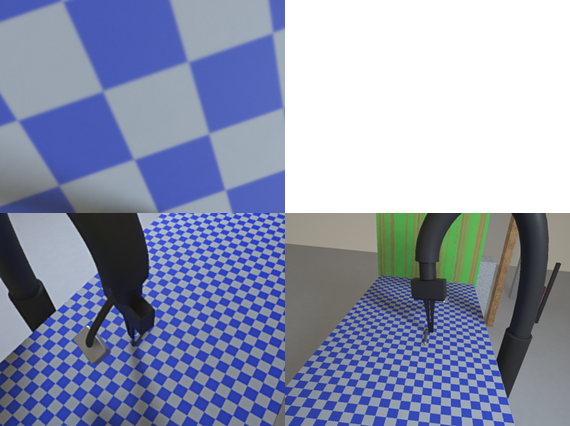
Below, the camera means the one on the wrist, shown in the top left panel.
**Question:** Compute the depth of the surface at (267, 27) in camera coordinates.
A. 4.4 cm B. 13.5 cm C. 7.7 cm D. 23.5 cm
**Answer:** C

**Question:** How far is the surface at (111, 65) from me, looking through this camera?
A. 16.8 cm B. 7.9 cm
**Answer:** B

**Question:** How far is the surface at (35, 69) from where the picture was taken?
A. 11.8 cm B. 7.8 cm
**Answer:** B

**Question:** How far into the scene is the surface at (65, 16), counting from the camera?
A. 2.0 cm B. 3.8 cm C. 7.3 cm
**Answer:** C

